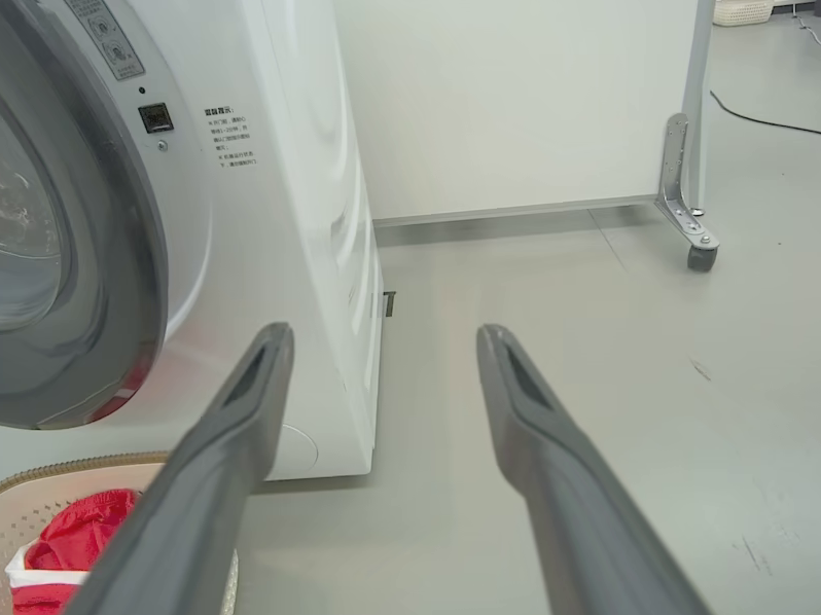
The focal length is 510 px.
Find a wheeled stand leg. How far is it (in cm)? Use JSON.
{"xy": [701, 258], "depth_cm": 84.2}
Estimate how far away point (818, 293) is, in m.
0.763
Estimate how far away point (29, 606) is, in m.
0.417
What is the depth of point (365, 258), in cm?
72.3
